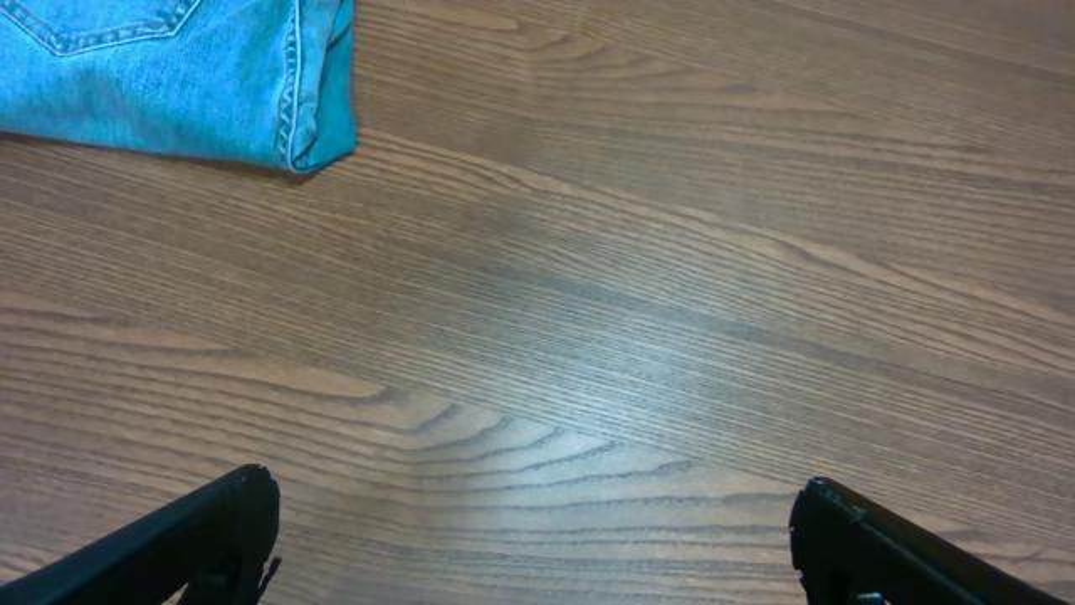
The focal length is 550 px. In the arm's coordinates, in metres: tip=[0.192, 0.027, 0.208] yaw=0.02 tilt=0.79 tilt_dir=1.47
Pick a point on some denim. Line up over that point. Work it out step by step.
Denim: pixel (204, 78)
Where the gripper would land: (488, 490)
Error right in the image ~ -0.173 m
Error up in the image ~ 0.220 m
Image right, in the arm's axes = (cos(yaw), sin(yaw)) = (cos(0.02), sin(0.02)) = (1.000, 0.020)
Image up, in the arm's axes = (-sin(yaw), cos(yaw)) = (-0.020, 1.000)
Move = error right * image right + error up * image up = -0.173 * (1.000, 0.020) + 0.220 * (-0.020, 1.000) = (-0.177, 0.217) m
Target = tip + move = (0.192, 0.027) + (-0.177, 0.217) = (0.015, 0.244) m
Length of the move = sqrt((-0.177)**2 + 0.217**2) = 0.280 m
Lined up before the move (within 0.02 m)? 0.280 >= 0.02, so no
